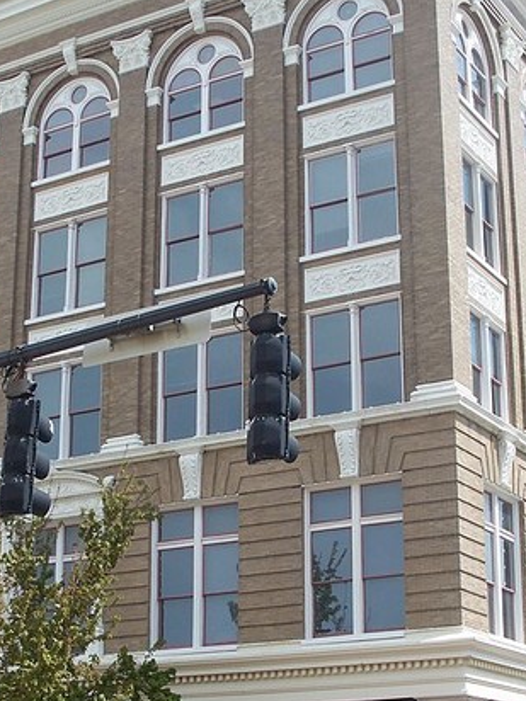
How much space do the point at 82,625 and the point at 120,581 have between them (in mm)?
4359

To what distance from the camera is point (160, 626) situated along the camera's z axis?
30676 mm

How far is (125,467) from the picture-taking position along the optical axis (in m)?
31.5

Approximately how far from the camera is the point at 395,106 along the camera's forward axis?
31277 mm

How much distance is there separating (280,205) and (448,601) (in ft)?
31.1

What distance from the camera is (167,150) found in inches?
1352

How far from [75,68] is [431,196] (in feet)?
35.6

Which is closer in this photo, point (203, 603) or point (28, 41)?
point (203, 603)

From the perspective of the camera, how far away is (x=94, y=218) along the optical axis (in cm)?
3512

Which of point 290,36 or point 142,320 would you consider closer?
point 142,320

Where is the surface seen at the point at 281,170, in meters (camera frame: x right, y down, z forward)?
(0.39, -3.79, 32.16)

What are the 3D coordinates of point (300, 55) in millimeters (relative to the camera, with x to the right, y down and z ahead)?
(806, -6370, 33015)

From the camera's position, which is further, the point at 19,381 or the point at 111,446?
the point at 111,446

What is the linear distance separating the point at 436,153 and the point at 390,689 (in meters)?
10.6

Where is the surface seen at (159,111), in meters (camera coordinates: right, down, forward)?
(-2.38, -5.47, 34.86)

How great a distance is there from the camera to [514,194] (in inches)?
1326

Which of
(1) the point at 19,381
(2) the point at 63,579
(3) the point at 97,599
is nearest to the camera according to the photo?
(1) the point at 19,381

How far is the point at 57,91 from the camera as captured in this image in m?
36.9

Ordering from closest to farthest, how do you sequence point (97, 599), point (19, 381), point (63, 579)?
point (19, 381), point (97, 599), point (63, 579)

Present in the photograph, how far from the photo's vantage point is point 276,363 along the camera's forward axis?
1330 centimetres

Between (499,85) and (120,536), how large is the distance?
45.9 feet

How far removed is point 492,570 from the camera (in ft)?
96.0

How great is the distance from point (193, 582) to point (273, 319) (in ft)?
57.2
